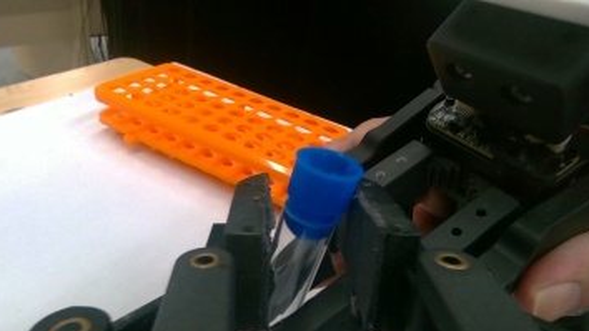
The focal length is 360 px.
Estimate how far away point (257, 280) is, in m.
0.081
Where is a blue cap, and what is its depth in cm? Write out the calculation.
Pixel: (340, 170)
Edge pixels: (310, 238), (333, 149)
Apparent span = sqrt((333 - 310)^2 + (238 - 149)^2) = 92 px
Actual span ≈ 2.4 cm
Distance from the camera = focal length * actual span / apparent span = 360 * 2.4 / 92 = 9.4 cm
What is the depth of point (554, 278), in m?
0.104
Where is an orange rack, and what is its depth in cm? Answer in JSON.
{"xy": [235, 133], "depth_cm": 33.1}
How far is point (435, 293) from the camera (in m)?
0.065
